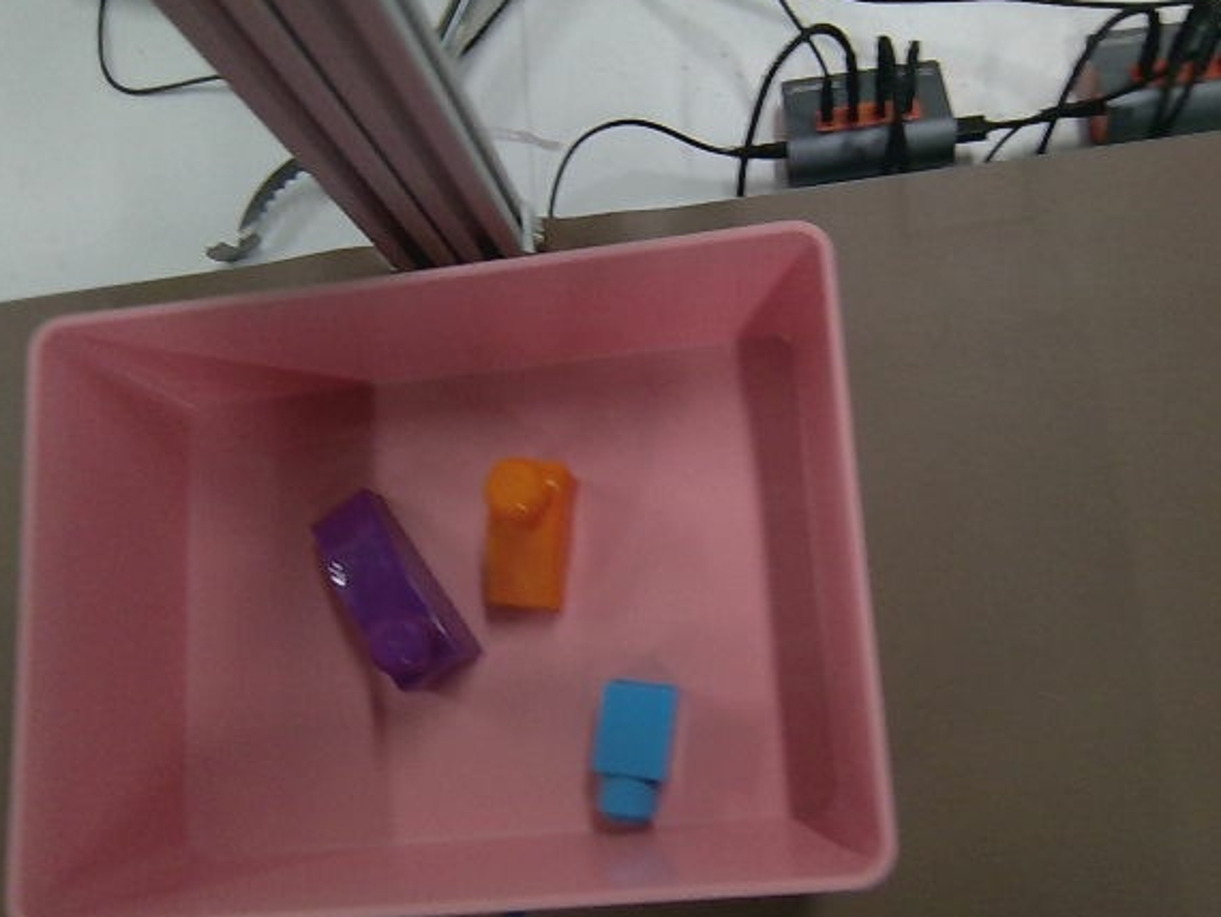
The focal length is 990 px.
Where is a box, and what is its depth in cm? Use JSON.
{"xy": [223, 772], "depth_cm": 45.1}
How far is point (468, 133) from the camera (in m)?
0.37
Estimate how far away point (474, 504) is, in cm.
46.1
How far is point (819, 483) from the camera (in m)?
0.41
